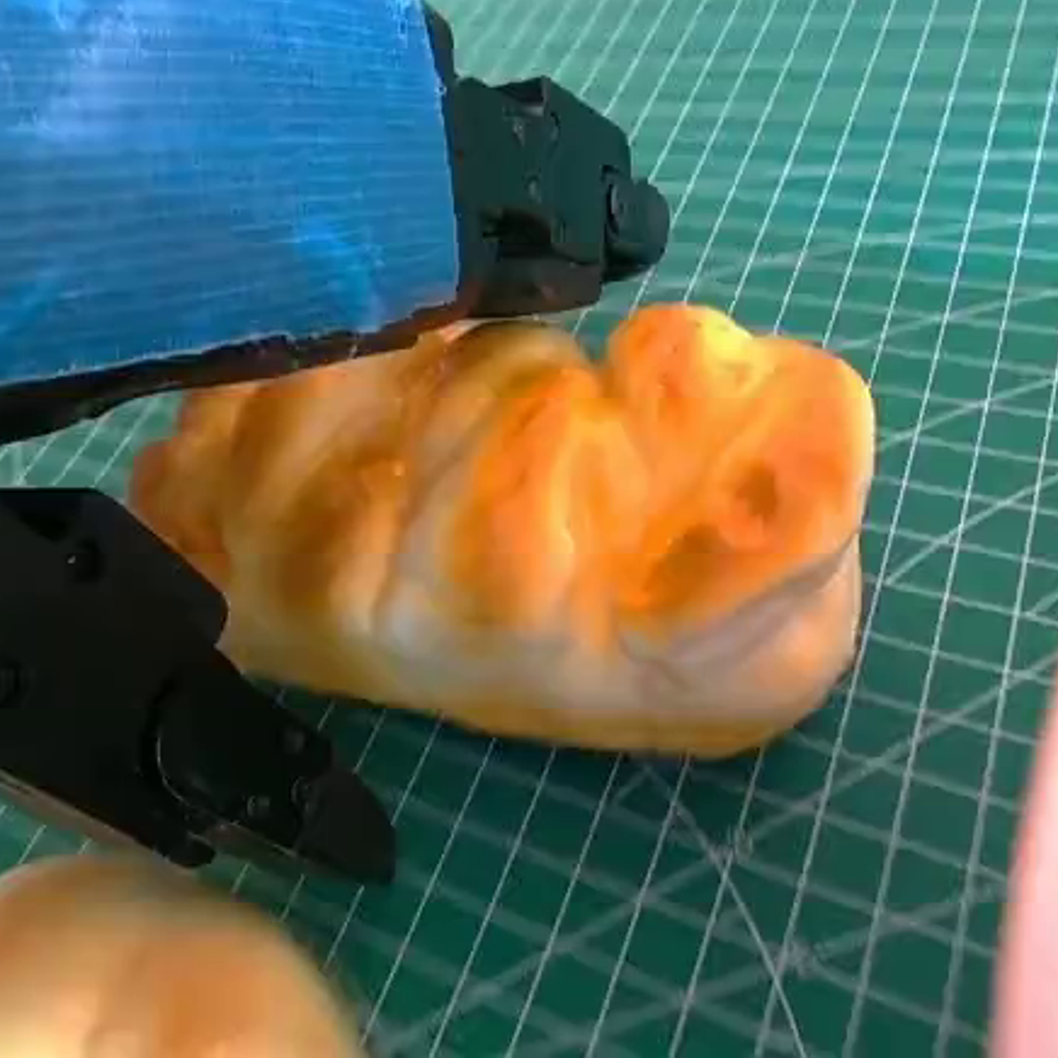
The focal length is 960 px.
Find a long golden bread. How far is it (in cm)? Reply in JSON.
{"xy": [537, 535], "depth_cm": 11.6}
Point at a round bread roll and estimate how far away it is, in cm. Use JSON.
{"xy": [54, 971], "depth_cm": 10.4}
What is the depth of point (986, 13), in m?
0.229
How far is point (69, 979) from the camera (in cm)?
10.3
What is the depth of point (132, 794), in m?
0.086
